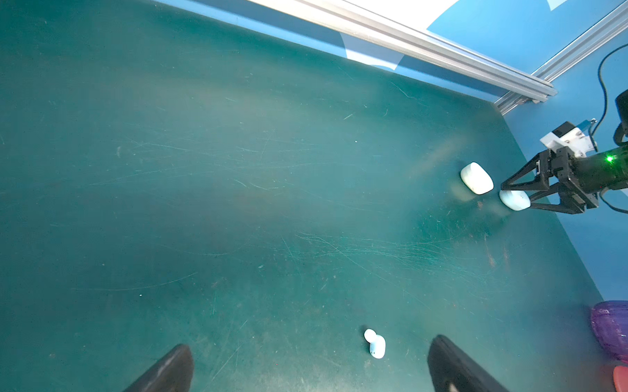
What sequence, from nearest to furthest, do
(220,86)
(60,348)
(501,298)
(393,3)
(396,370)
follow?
(60,348) → (396,370) → (220,86) → (501,298) → (393,3)

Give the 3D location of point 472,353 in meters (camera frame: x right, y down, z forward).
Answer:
(0.213, 0.197, 0.303)

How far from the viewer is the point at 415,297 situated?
302mm

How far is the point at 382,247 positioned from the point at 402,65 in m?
0.398

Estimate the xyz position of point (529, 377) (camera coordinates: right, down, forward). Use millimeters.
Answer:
(316, 247, 328)

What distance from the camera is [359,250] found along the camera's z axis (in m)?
0.297

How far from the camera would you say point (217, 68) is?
0.326 meters

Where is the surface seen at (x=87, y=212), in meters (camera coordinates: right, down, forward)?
(-0.197, 0.013, 0.194)

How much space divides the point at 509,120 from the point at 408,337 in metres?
0.714

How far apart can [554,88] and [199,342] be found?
0.893m

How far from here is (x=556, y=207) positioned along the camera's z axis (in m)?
0.432

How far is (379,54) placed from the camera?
497 mm

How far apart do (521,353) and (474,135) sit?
0.419m

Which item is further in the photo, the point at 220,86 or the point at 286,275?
the point at 220,86

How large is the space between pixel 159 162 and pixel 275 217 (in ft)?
0.430

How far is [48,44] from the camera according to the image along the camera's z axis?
0.807 ft

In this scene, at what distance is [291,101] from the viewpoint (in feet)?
1.179

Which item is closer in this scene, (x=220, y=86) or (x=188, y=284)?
(x=188, y=284)

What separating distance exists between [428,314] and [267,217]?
0.240m

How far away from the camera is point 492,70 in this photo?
0.531 metres

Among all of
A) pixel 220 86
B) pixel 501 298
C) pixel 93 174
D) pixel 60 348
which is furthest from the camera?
pixel 501 298

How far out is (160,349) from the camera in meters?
0.173
